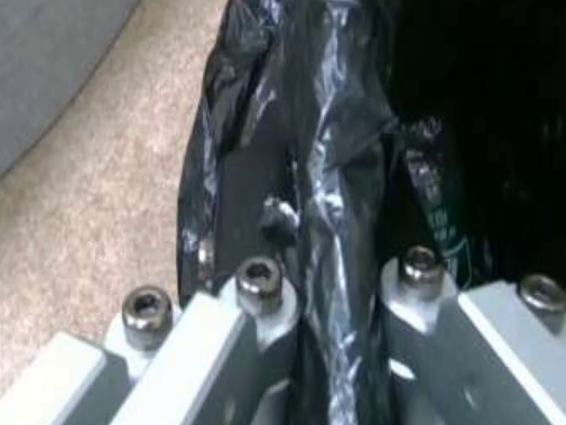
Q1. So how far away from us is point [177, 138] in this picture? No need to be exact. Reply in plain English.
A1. The picture puts point [177, 138] at a depth of 20 inches.

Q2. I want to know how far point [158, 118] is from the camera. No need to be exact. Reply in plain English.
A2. From the viewpoint of this photo, point [158, 118] is 20 inches away.

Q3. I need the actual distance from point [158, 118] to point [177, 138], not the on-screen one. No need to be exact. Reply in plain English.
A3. Point [158, 118] and point [177, 138] are 1 inch apart.

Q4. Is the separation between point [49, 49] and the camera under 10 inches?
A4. no

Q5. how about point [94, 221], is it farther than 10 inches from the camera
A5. yes

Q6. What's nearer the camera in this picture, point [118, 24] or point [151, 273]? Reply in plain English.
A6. Checking point [118, 24] against point [151, 273], the one with less depth is point [151, 273].

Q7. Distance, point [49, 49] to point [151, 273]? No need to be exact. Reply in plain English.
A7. The 3D distance between point [49, 49] and point [151, 273] comes to 7 inches.

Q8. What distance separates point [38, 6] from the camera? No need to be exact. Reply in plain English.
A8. Point [38, 6] has a depth from the camera of 18 inches.

